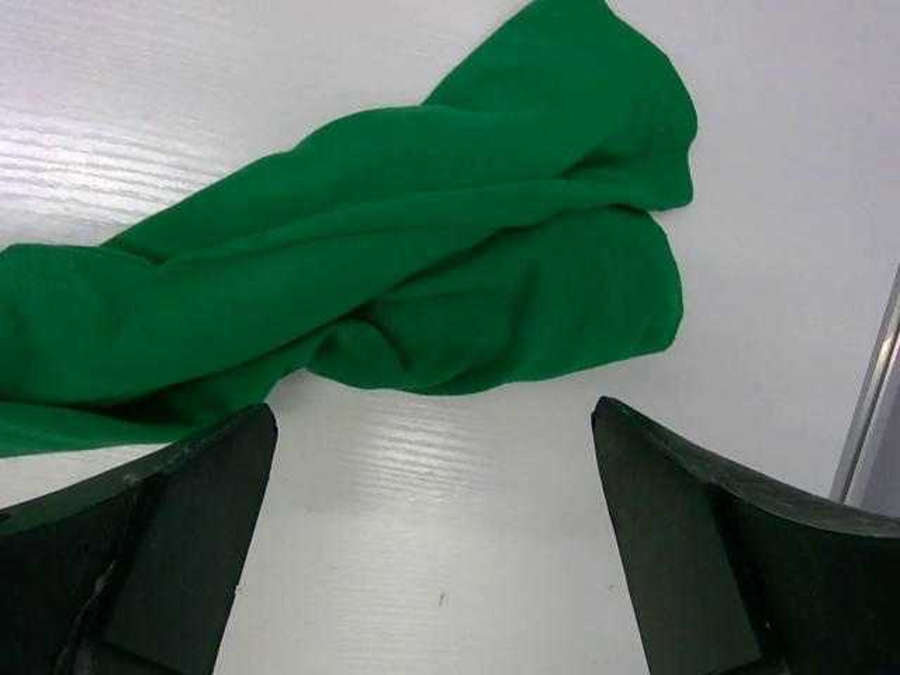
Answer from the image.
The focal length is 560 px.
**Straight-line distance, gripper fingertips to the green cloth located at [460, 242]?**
Distance is 6.8 cm.

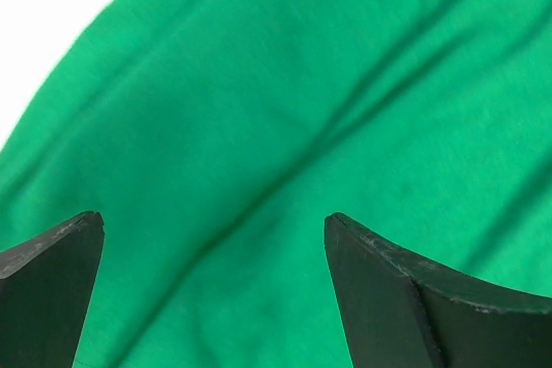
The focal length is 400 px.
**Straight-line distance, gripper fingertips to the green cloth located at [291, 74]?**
Distance is 7.4 cm.

